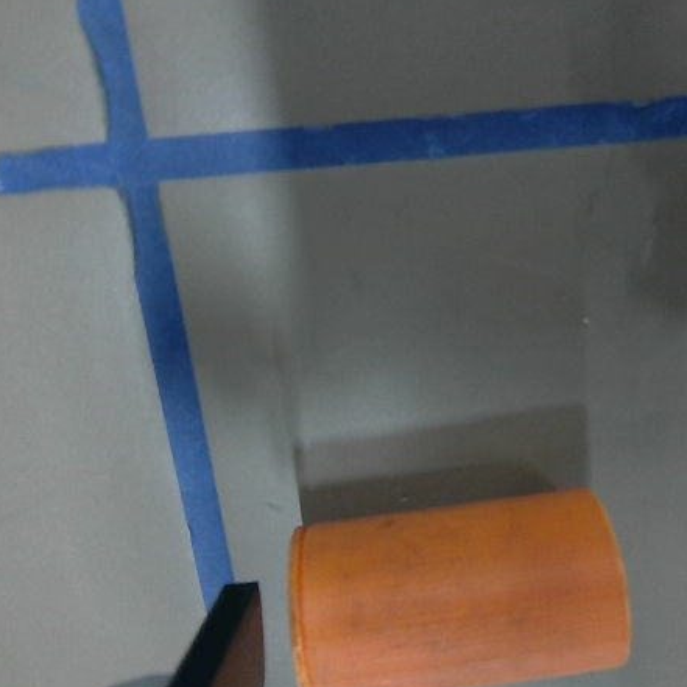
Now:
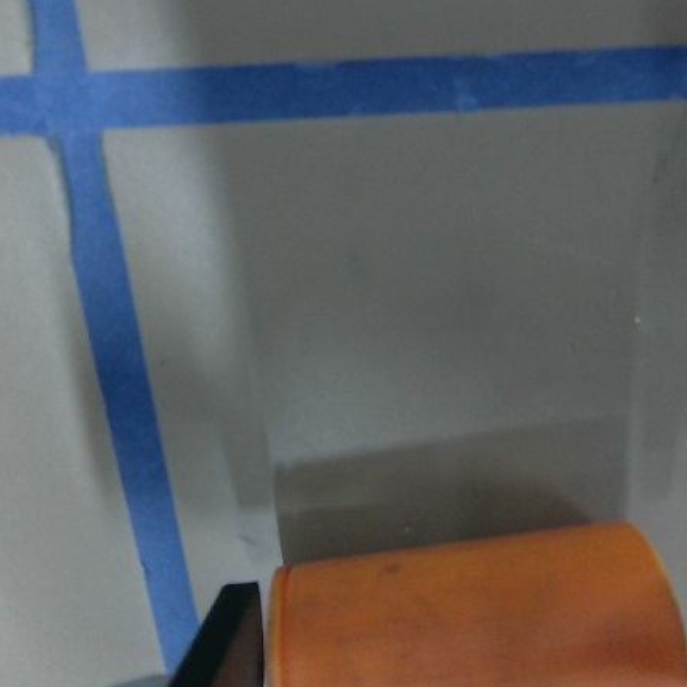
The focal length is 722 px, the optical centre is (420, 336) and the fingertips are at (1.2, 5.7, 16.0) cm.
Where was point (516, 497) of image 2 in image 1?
[493, 470]
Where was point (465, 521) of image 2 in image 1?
[451, 491]
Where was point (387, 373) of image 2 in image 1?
[383, 368]
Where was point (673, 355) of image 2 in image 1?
[618, 350]
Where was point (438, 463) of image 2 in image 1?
[428, 442]
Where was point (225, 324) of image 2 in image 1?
[253, 331]
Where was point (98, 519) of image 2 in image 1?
[154, 489]
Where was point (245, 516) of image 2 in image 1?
[272, 487]
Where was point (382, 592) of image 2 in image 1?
[380, 540]
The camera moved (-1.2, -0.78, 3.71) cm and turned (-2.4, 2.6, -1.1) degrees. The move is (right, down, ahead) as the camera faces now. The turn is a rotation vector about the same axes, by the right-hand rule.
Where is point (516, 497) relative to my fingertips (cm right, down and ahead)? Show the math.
Same point in image 1: (493, 470)
Lens distortion: small
Without the rotation = (493, 470) rotated by (2.4, -2.6, 1.1) degrees = (457, 440)
Disparity in x = 457 - 516 = -59 px
Pixels from centre = 457 - 420 = 37 px
Depth = (focal length × move right - pixels from centre × move ahead) / disparity = (722 × (-1.2) - 37 × 3.71) / (-59) = (-866.4 - 137.27) / (-59) = -1003.67 / (-59) = 17.0 cm
Right of the camera = (x - centre x) × depth / focal length = (516 - 420) × 17.0 / 722 = 2.3 cm
Down from the camera = (y - centre y) × depth / focal length = (497 - 336) × 17.0 / 722 = 3.8 cm
Offset = (right, down, depth) - fingertips = (2.3, 3.8, 17.0) - (1.2, 5.7, 16.0) = (1.1, -1.9, 1.0) cm
Is that point where the fingertips would close? no
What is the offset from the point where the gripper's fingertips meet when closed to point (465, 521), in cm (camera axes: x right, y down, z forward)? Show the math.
Same point in image 1: (451, 491)
Lens distortion: small
Without the rotation = (451, 491) rotated by (2.4, -2.6, 1.1) degrees = (415, 460)
Disparity in y = 460 - 521 = -61 px
Pixels from centre = 460 - 336 = 124 px
Depth = (focal length × move down - pixels from centre × move ahead) / disparity = (722 × (-0.78) - 124 × 3.71) / (-61) = (-563.16 - 460.04) / (-61) = -1023.2 / (-61) = 16.8 cm
Right of the camera = (x - centre x) × depth / focal length = (465 - 420) × 16.8 / 722 = 1.0 cm
Down from the camera = (y - centre y) × depth / focal length = (521 - 336) × 16.8 / 722 = 4.3 cm
Offset = (right, down, depth) - fingertips = (1.0, 4.3, 16.8) - (1.2, 5.7, 16.0) = (-0.2, -1.4, 0.8) cm
Is that point where the fingertips would close? maybe
